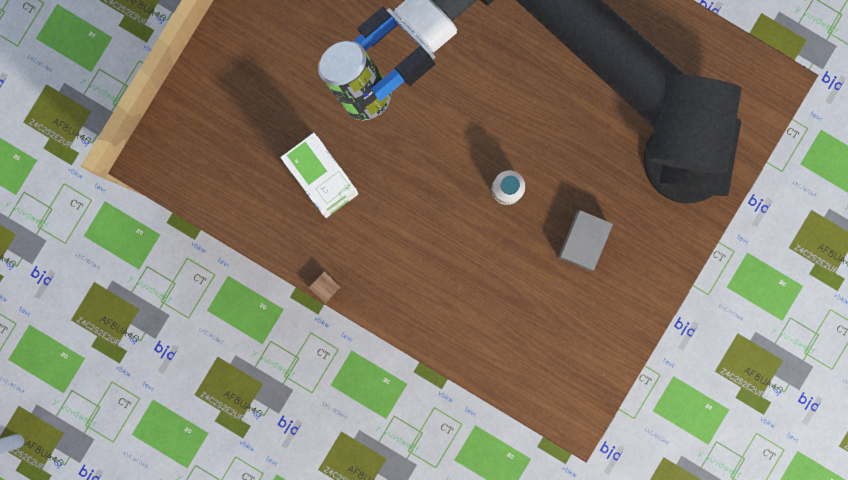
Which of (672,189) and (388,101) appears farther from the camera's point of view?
(672,189)

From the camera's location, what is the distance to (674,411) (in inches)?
163.82

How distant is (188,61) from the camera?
3.397 metres

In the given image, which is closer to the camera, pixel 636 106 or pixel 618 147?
pixel 636 106

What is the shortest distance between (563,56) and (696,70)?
0.711 feet

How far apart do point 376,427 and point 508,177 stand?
1023 millimetres

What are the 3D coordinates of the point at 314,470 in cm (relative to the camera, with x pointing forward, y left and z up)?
(415.4, 21.7, -45.6)

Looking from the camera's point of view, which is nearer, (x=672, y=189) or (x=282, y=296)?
(x=672, y=189)

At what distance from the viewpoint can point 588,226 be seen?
3321 mm

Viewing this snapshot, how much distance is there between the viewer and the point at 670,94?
283.7 centimetres

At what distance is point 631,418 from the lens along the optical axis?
4160 millimetres

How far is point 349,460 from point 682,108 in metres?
1.549

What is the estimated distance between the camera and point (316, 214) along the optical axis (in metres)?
3.389

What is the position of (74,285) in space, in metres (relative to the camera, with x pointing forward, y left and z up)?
(4.164, 0.694, -0.090)

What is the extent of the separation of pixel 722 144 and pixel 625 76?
16.9 centimetres

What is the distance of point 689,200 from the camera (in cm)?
335.9

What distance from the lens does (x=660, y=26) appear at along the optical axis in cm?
340.3

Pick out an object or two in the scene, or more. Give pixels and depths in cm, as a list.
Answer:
- block [585, 241]: 332.1 cm
- bottle [508, 187]: 327.6 cm
